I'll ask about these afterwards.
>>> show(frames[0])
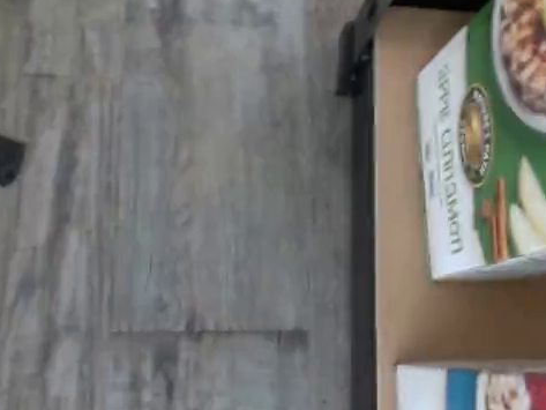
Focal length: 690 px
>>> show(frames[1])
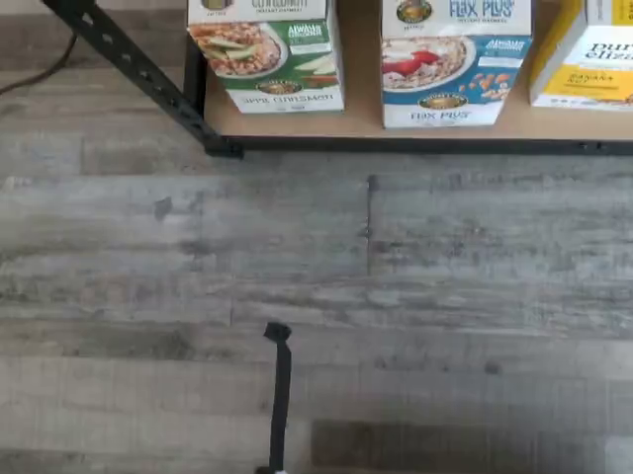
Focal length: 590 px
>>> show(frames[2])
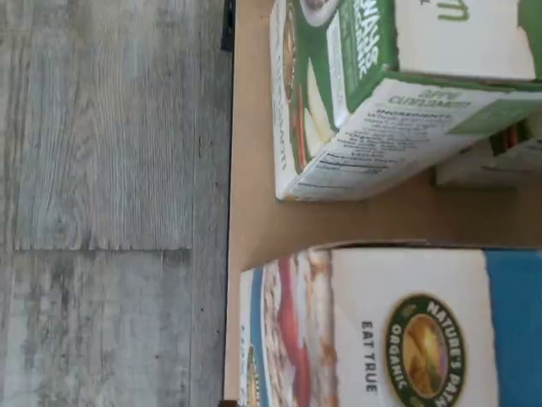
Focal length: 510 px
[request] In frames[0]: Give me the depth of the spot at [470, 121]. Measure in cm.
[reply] The camera is separated from the spot at [470, 121] by 34.2 cm.
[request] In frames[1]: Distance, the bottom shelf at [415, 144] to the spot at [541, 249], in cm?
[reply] The Euclidean distance from the bottom shelf at [415, 144] to the spot at [541, 249] measures 20.3 cm.
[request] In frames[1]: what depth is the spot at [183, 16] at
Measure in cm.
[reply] The spot at [183, 16] has a depth from the camera of 83.5 cm.
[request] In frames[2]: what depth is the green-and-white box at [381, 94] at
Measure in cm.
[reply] The green-and-white box at [381, 94] sits 15.3 cm from the camera.
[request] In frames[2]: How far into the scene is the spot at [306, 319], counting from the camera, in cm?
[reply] The range from the camera to the spot at [306, 319] is 14.3 cm.
